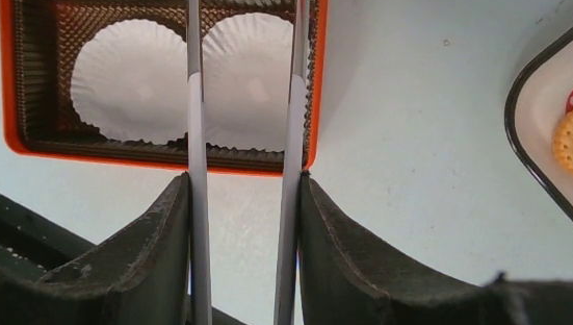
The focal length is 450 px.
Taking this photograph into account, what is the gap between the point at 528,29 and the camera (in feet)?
0.950

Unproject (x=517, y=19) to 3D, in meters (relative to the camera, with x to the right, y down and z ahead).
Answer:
(0.145, -0.091, 0.289)

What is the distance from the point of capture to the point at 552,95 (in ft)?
0.964

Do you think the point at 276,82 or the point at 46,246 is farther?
the point at 46,246

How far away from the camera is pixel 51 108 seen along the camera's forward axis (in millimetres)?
306

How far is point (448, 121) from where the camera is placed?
0.306 metres

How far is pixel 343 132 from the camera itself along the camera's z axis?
0.313 meters

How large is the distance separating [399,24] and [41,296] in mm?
292

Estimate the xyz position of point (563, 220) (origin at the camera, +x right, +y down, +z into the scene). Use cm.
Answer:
(18.3, 3.8, 31.5)

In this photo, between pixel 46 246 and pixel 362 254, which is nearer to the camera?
pixel 362 254

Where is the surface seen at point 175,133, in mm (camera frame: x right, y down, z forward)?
(-76, -19, 298)

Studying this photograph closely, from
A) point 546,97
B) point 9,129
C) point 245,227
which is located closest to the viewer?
point 9,129

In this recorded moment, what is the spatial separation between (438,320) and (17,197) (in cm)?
37.9

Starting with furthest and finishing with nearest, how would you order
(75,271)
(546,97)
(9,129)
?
(546,97) → (9,129) → (75,271)

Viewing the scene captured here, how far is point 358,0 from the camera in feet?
0.962

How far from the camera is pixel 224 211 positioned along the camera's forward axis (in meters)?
0.333

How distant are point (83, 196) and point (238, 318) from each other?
0.153 meters

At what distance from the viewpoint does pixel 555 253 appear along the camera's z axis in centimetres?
32.0

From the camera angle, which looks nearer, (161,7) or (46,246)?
(161,7)

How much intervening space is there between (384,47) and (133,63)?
173mm

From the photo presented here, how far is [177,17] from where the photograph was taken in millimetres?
293

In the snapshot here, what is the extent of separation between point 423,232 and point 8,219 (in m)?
0.327

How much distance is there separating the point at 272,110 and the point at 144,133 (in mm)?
90
